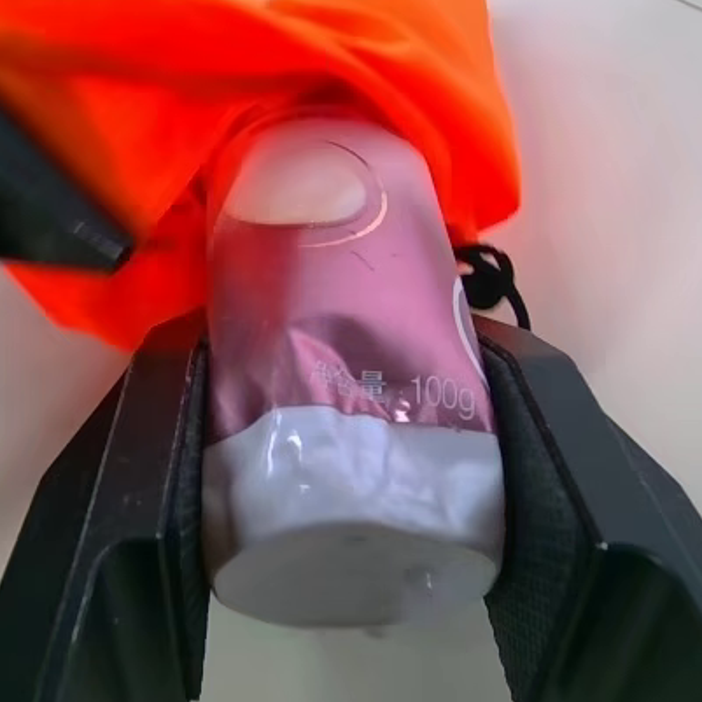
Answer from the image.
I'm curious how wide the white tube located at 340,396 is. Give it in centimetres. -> 2.8
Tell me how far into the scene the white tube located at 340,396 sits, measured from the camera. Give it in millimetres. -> 65
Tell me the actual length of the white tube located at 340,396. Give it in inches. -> 2.4
